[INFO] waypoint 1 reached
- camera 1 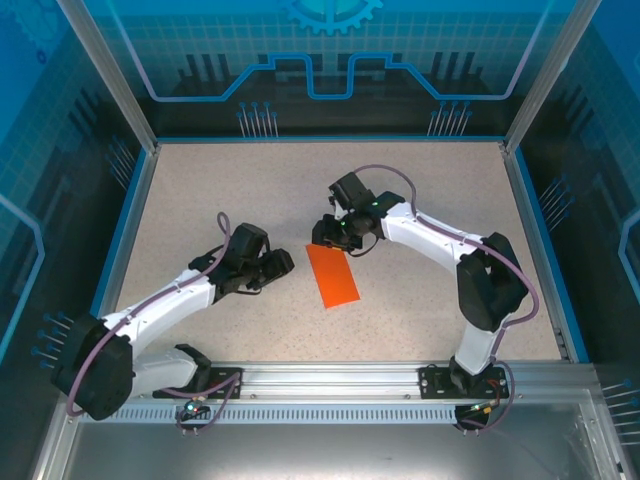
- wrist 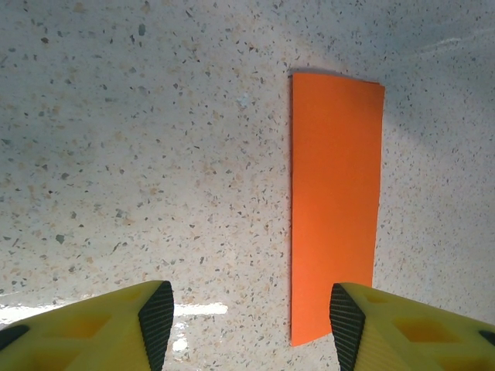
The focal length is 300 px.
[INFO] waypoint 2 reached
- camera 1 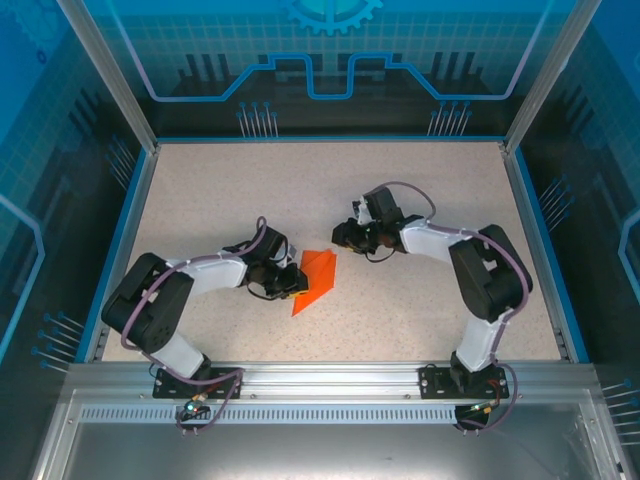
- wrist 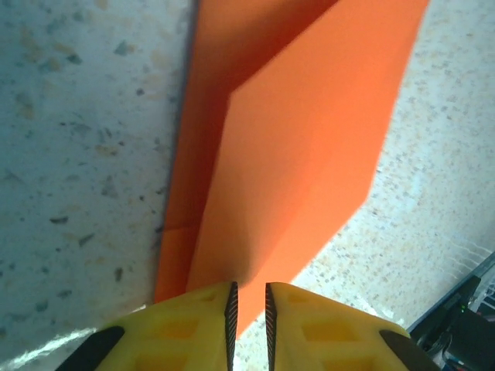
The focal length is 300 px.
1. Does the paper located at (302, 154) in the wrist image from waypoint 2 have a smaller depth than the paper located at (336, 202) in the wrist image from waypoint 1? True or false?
True
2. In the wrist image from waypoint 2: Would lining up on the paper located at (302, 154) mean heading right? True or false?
True
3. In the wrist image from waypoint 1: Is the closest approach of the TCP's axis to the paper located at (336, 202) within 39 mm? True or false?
False
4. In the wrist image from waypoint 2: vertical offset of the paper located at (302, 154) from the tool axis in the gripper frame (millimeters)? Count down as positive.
-39
